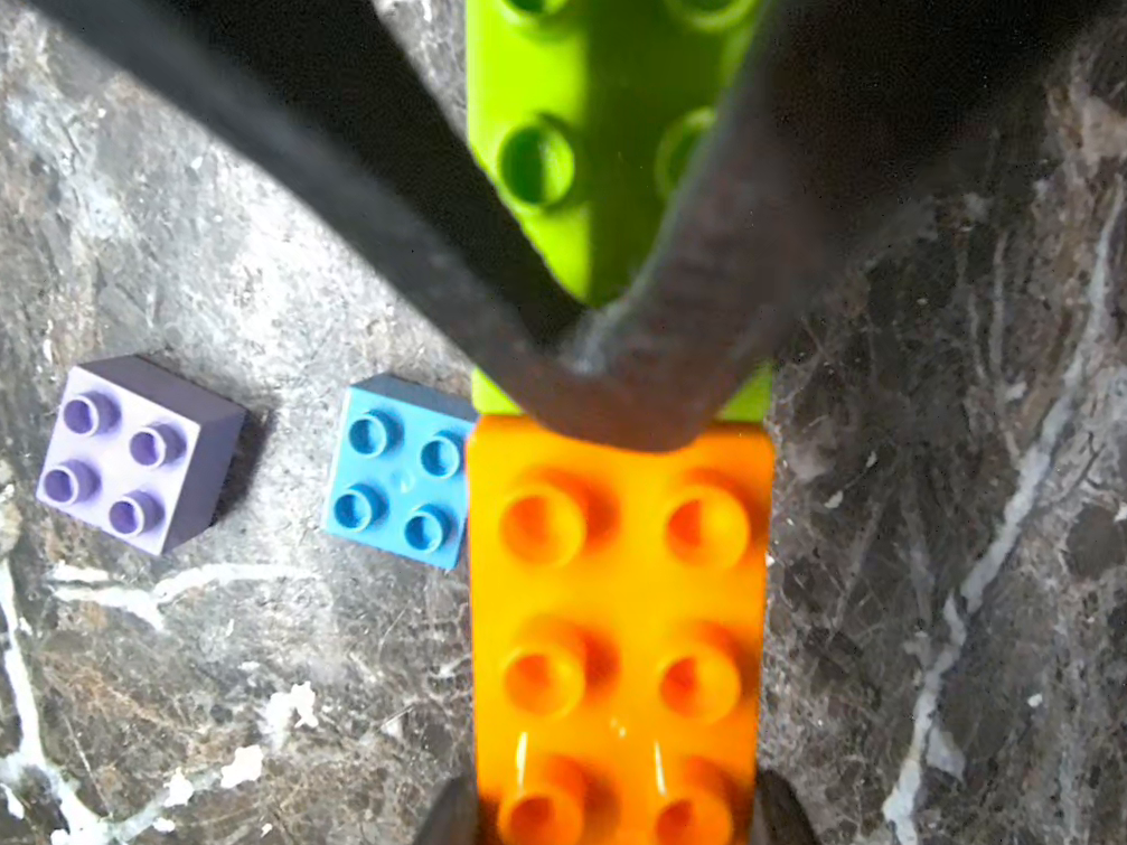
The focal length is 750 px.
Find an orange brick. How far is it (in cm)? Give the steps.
Location: (614, 544)
Opposite edges: (476, 700), (757, 711)
Apparent size = √((757 - 476)² + (711 - 700)²) = 281 px
Physical size ≈ 3.1 cm
Depth = focal length × physical size / apparent size = 750 × 3.1 / 281 = 8.3 cm
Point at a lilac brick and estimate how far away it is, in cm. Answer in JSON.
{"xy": [144, 437], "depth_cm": 16.7}
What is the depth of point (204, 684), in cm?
19.8
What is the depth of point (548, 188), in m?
0.074
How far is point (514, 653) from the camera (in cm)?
7.9
